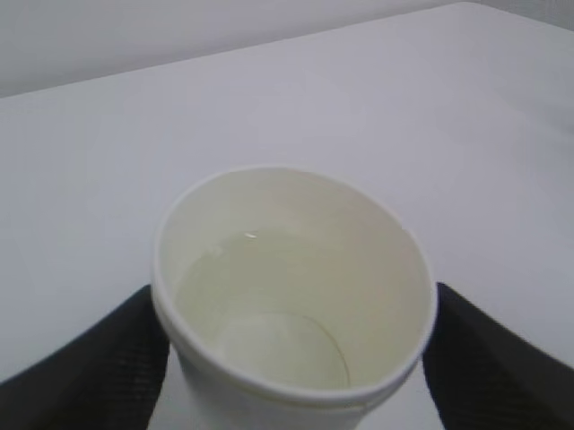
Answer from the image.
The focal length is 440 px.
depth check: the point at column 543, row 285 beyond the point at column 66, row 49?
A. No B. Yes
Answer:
A
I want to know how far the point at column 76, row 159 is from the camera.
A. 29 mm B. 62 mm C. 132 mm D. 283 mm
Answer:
D
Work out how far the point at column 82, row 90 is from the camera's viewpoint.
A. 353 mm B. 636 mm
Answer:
A
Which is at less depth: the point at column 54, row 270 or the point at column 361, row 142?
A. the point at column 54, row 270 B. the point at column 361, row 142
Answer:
A
